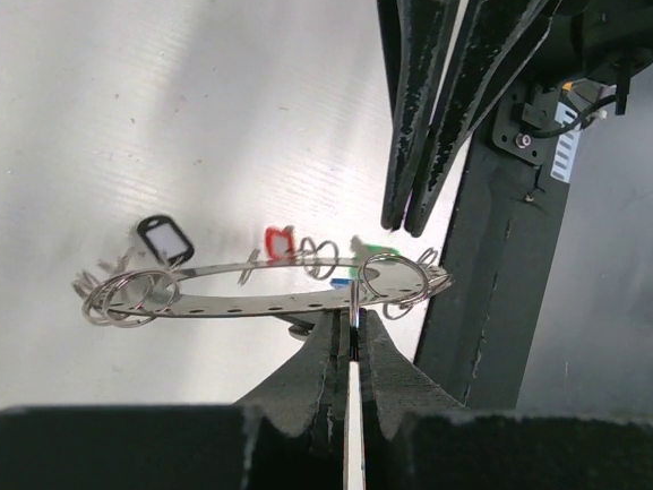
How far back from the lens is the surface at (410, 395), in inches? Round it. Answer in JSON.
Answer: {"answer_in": 3}
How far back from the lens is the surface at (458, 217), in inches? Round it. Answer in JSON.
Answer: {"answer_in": 17}
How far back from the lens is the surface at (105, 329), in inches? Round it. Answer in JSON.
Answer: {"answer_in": 13}
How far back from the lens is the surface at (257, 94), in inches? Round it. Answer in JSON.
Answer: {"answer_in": 14}
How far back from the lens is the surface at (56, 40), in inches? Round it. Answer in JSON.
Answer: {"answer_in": 12}
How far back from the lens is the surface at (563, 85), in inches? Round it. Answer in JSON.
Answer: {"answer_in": 18}
